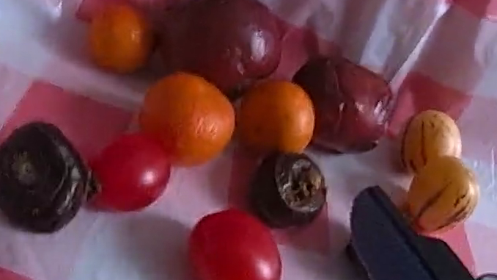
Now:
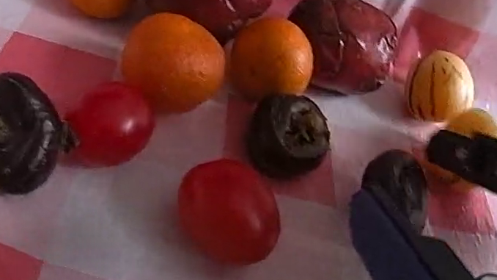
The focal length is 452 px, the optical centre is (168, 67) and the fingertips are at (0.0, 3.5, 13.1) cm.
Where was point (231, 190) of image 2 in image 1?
[238, 237]
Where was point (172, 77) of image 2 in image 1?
[187, 133]
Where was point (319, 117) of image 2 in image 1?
[318, 174]
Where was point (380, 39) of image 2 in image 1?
[376, 103]
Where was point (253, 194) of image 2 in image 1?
[257, 241]
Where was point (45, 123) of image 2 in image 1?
[72, 171]
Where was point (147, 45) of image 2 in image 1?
[166, 103]
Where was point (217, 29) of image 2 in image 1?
[228, 89]
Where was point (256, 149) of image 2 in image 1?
[260, 202]
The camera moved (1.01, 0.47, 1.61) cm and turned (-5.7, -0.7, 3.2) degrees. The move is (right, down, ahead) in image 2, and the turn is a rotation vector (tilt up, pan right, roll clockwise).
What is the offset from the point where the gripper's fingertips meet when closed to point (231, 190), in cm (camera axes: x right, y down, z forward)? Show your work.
In image 1: (238, 237)
Lens distortion: too large to triangulate
Depth by eye ≈ 14.6 cm
Right of the camera = (x - centre x) * depth / focal length = (231 - 168) * 14.6 / 452 = 2.0 cm
Down from the camera = (y - centre y) * depth / focal length = (190 - 67) * 14.6 / 452 = 4.0 cm
Offset = (right, down, depth) - fingertips = (2.0, 4.0, 14.6) - (0.0, 3.5, 13.1) = (2.0, 0.5, 1.5) cm
Between the fingers? maybe
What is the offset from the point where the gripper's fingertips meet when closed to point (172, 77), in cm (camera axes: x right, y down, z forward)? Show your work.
In image 1: (187, 133)
Lens distortion: small
With the camera's turn undone = (187, 133) rotated by (5.7, 0.7, -3.2) degrees = (195, 86)
Parallax in x = 195 - 172 = 23 px
Pixels from centre = 195 - 168 = 27 px
Depth = (focal length * move right - pixels from centre * move ahead) / parallax = (452 * 1.01 - 27 * 1.61) / 23 = (456.52 - 43.47) / 23 = 413.05 / 23 = 18.0 cm
Right of the camera = (x - centre x) * depth / focal length = (172 - 168) * 18.0 / 452 = 0.2 cm
Down from the camera = (y - centre y) * depth / focal length = (77 - 67) * 18.0 / 452 = 0.4 cm
Offset = (right, down, depth) - fingertips = (0.2, 0.4, 18.0) - (0.0, 3.5, 13.1) = (0.2, -3.1, 4.9) cm
Between the fingers? no
